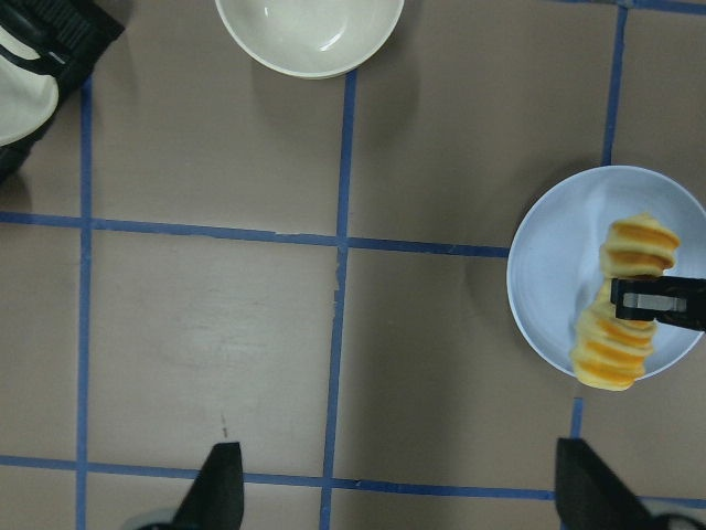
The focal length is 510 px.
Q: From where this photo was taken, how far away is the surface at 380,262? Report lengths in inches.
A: The camera is 19.0 in from the surface at 380,262.
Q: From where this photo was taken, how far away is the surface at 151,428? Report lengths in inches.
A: The camera is 19.6 in from the surface at 151,428.
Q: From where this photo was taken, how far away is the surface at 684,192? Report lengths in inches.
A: The camera is 18.0 in from the surface at 684,192.
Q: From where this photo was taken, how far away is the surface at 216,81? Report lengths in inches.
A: The camera is 18.3 in from the surface at 216,81.
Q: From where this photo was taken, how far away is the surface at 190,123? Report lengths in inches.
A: The camera is 18.4 in from the surface at 190,123.
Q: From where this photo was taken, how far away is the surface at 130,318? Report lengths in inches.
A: The camera is 19.1 in from the surface at 130,318.
